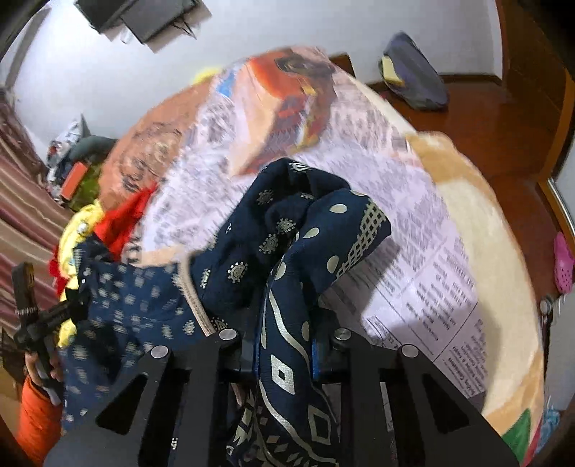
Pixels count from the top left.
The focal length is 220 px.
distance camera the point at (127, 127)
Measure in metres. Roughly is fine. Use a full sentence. The image puts the point at (127, 127) at a depth of 1.18 metres.
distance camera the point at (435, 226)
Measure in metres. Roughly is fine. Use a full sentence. The image puts the point at (435, 226) at a depth of 0.13 metres.
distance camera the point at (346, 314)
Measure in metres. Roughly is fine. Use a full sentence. The image puts the point at (346, 314) at a depth of 0.13 metres.
